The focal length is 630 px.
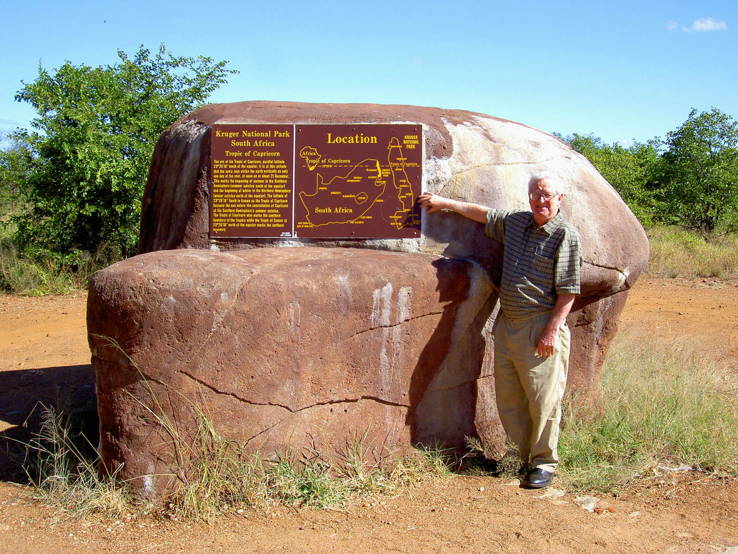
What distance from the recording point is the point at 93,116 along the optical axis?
338 inches

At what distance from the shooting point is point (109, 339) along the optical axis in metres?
3.04

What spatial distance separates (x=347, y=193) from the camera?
3889mm

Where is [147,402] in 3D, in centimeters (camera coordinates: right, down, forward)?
(-108, 61, 309)

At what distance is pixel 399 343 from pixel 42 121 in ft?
23.5

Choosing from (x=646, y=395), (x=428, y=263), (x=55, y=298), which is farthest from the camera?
(x=55, y=298)

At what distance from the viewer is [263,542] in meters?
2.85

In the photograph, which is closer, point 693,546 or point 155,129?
point 693,546

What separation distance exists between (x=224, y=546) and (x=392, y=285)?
58.6 inches

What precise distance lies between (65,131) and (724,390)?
26.2 feet

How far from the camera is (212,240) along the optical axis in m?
3.88

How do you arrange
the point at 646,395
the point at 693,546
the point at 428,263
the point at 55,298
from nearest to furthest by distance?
the point at 693,546 → the point at 428,263 → the point at 646,395 → the point at 55,298

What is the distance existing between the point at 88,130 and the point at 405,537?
24.1 ft

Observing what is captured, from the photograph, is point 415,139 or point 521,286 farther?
point 415,139

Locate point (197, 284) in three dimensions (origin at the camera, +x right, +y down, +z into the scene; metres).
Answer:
(-0.83, 0.03, 3.07)

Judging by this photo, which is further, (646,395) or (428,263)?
(646,395)

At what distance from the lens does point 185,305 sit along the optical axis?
3.04 meters

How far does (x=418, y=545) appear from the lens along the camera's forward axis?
2838 mm

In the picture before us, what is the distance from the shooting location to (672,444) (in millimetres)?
3865

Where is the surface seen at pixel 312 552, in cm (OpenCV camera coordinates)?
(-25, 121, 278)

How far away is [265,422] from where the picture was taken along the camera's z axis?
10.6 feet

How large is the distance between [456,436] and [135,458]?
176cm

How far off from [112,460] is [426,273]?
1877 millimetres
